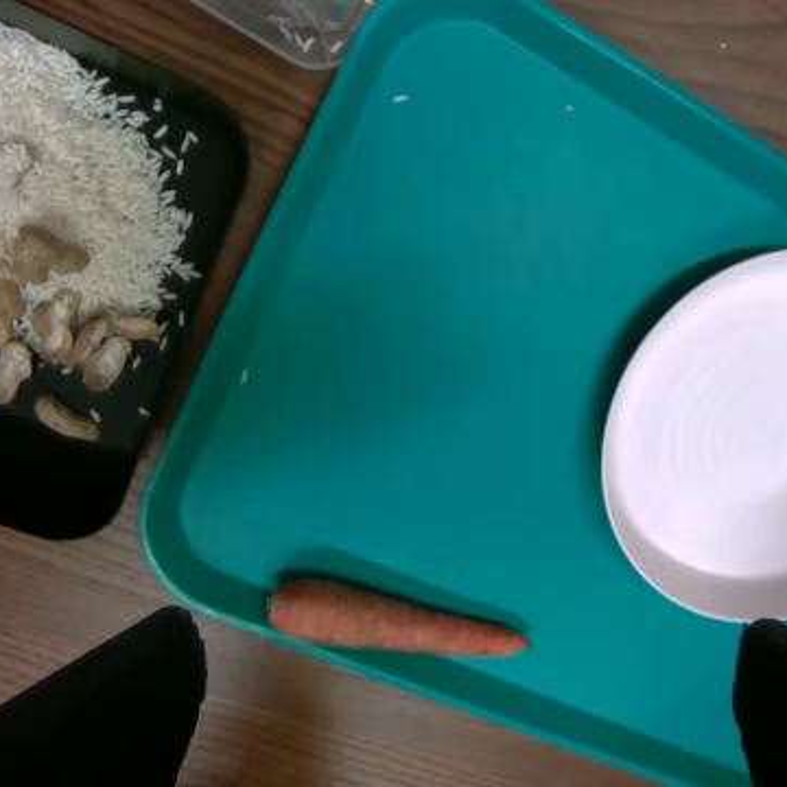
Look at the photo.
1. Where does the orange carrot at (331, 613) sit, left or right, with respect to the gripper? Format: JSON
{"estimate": "left"}
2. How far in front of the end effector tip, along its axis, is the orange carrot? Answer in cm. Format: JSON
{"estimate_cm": 18.1}
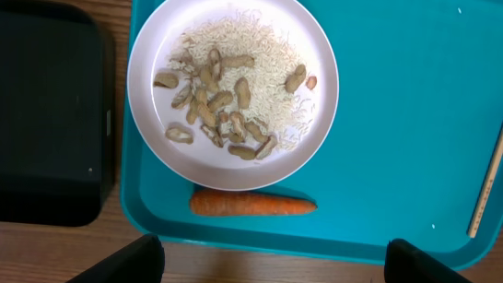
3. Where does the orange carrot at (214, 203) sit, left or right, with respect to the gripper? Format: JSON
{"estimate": "left"}
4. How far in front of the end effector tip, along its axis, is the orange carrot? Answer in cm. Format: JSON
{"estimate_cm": 16.2}
